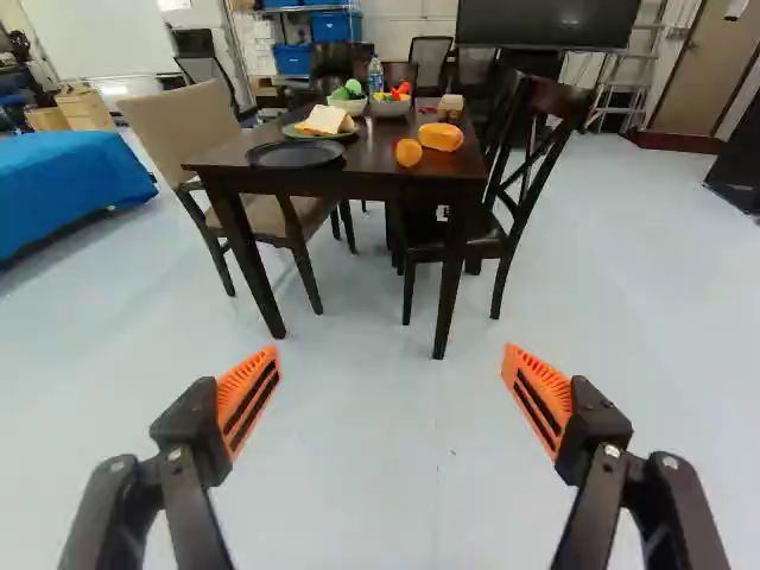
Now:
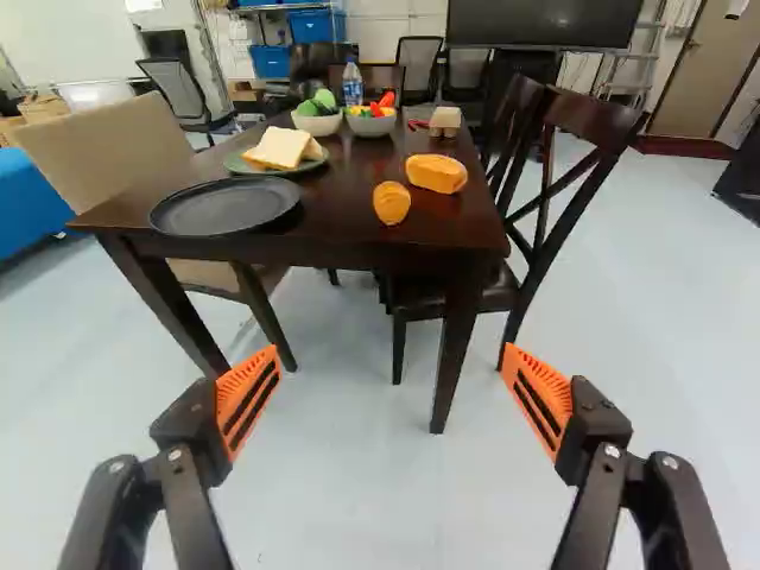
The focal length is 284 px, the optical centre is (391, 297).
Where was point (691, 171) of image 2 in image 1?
[686, 165]
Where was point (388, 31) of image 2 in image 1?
[402, 31]
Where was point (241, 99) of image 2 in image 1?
[263, 94]
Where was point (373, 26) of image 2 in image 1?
[387, 27]
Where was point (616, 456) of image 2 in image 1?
on the gripper
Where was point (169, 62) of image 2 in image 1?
[203, 58]
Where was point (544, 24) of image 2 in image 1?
[547, 25]
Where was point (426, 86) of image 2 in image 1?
[437, 82]
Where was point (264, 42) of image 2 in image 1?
[285, 41]
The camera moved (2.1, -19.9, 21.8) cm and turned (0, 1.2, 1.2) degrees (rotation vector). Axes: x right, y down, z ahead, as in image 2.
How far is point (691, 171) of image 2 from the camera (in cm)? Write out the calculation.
Match in image 1: (686, 165)
Lens distortion: too large to triangulate
Depth by eye ≈ 277.0 cm
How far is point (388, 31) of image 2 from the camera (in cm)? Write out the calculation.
Match in image 1: (402, 31)
Lens distortion: small
Without the rotation = (402, 31) rotated by (0, -1.2, -1.2) degrees = (390, 31)
Shift in x = 390 - 388 = 2 px, too small to triangulate
Depth by eye ≈ 320.2 cm
